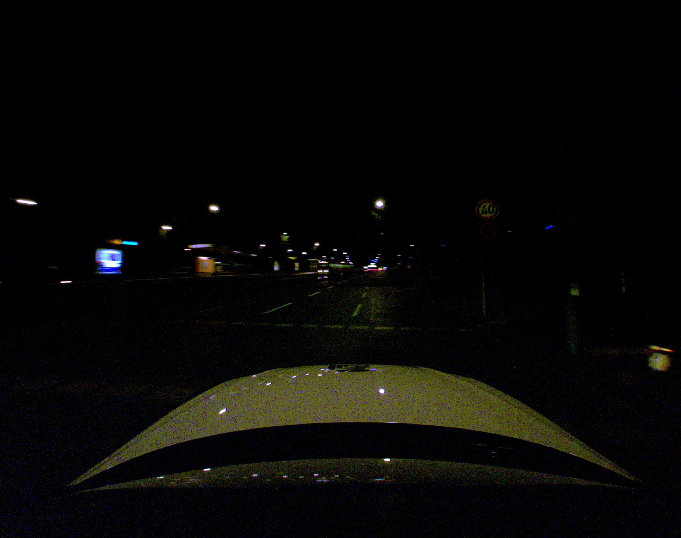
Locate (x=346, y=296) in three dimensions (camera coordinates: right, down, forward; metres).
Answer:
(0.09, 1.66, 14.61)

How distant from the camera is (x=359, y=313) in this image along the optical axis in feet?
29.1

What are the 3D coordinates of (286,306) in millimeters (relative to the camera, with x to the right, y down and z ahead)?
(-2508, 1625, 10872)

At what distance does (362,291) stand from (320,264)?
140ft

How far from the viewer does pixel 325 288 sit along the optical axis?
69.2 ft

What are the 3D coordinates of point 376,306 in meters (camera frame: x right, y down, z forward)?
(1.33, 1.65, 10.89)

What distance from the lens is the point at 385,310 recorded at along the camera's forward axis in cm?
972

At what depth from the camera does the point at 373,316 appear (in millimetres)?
8508

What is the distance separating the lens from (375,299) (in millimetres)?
13225

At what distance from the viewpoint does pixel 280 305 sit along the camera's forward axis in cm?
1093

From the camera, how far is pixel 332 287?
22.3m

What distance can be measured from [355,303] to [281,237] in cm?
5772

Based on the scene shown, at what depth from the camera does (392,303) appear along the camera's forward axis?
1157 centimetres

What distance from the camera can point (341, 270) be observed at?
74.2 meters
